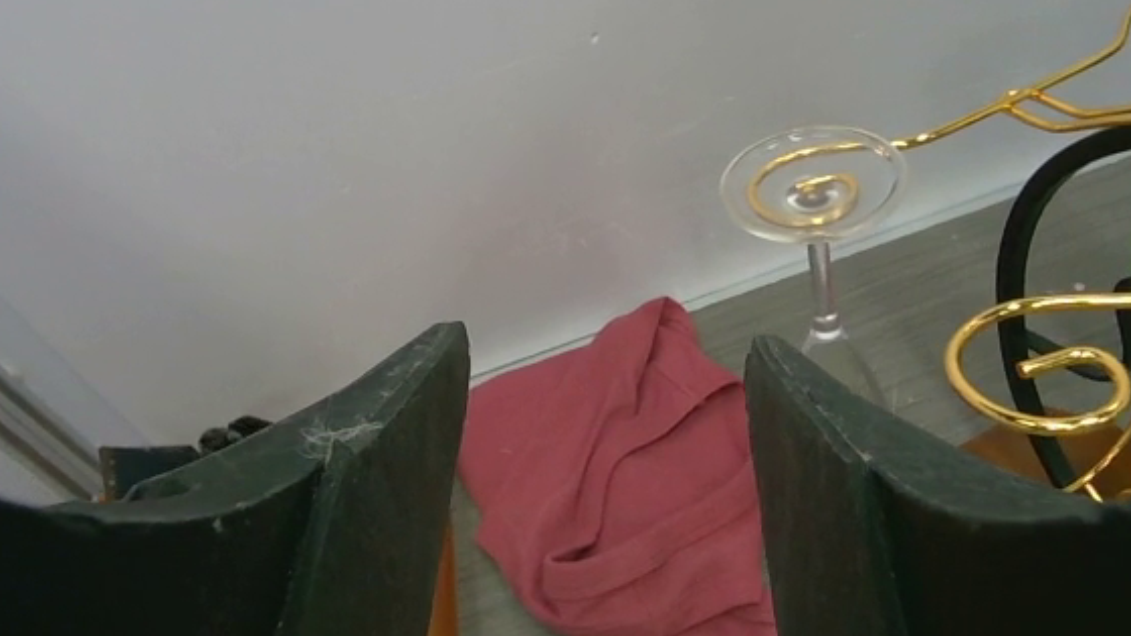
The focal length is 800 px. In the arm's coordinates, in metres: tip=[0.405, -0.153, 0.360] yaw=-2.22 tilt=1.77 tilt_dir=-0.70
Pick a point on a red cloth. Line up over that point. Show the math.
Red cloth: pixel (617, 513)
Going straight down, the gripper lands: below the image
Error right in the image ≈ -0.075 m
Error up in the image ≈ 0.175 m
Image right, in the arm's axes = (cos(yaw), sin(yaw)) = (cos(-2.22), sin(-2.22)) = (-0.605, -0.797)
Image up, in the arm's axes = (-sin(yaw), cos(yaw)) = (0.797, -0.605)
Move = error right × image right + error up × image up = -0.075 × (-0.605, -0.797) + 0.175 × (0.797, -0.605) = (0.185, -0.046) m
Target = tip + move = (0.405, -0.153) + (0.185, -0.046) = (0.590, -0.199) m
Length of the move = √(0.185² + (-0.046)²) = 0.191 m
Lined up before moving (within 0.02 m)? 0.191 ≥ 0.02, so no
